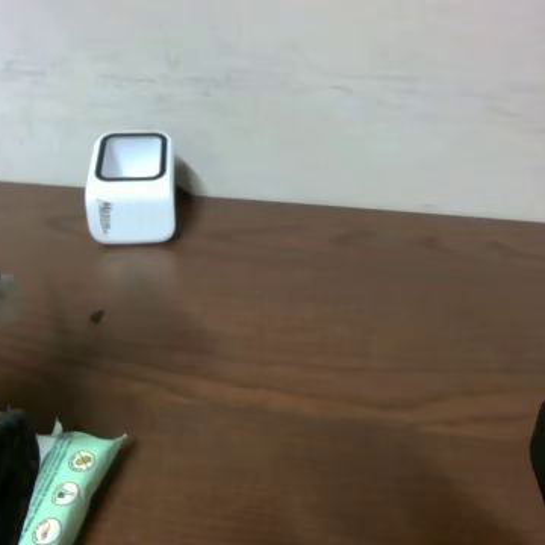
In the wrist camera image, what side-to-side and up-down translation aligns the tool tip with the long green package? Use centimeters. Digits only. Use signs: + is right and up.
(-10.4, -12.1)
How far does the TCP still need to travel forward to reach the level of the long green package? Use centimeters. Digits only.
11.9
